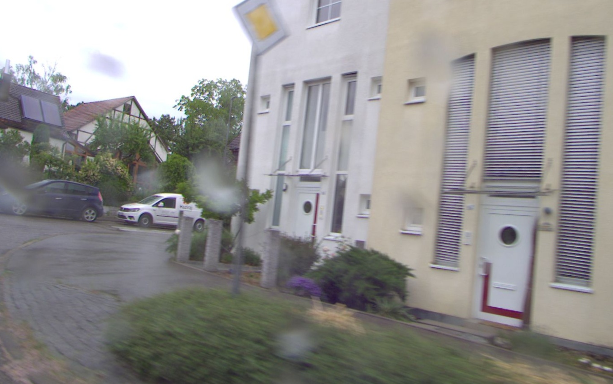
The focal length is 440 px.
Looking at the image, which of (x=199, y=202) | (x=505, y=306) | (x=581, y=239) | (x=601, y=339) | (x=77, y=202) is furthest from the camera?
(x=77, y=202)

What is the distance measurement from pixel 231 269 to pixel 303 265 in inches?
89.1

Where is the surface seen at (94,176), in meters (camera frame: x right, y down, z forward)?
(-10.88, -0.75, 22.73)

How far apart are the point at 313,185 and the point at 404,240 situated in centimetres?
349

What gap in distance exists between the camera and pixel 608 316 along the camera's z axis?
6761 mm

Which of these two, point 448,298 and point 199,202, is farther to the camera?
point 199,202

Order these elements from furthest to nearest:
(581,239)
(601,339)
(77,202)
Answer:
(77,202)
(581,239)
(601,339)

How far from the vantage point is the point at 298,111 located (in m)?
12.3

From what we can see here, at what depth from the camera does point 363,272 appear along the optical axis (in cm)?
736

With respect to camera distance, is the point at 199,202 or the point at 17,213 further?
the point at 17,213

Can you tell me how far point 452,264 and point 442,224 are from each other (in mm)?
762

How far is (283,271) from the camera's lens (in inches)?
309

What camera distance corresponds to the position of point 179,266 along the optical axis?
8.97 m

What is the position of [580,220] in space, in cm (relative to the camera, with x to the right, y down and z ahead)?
(445, 45, 725)

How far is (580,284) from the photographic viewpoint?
23.7 ft

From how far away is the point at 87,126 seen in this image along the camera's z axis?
122 feet

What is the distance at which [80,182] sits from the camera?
73.8ft

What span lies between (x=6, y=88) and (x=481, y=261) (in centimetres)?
3292

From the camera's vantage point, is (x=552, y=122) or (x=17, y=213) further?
(x=17, y=213)

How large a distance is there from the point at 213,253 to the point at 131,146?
20305 millimetres

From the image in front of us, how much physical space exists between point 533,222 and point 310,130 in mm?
6592

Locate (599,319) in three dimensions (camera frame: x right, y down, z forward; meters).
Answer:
(4.49, 1.88, 6.82)

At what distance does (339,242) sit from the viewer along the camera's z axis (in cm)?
942
